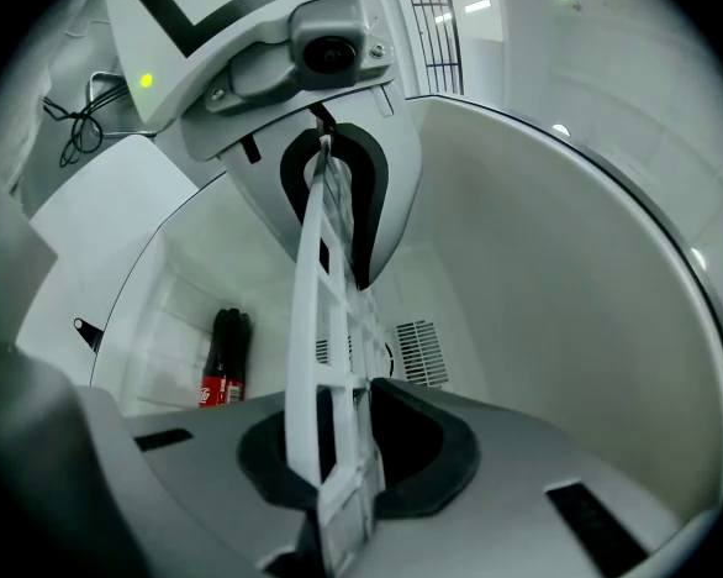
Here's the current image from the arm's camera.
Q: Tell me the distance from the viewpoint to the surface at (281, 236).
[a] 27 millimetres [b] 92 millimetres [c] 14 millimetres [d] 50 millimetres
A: [b] 92 millimetres
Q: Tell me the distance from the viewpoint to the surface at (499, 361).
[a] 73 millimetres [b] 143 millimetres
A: [b] 143 millimetres
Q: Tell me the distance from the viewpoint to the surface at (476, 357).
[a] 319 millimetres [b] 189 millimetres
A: [b] 189 millimetres
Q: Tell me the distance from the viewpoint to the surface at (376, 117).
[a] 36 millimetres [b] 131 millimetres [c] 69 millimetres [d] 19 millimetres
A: [c] 69 millimetres
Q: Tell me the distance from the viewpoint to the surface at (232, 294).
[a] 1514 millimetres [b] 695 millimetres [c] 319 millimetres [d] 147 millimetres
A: [c] 319 millimetres
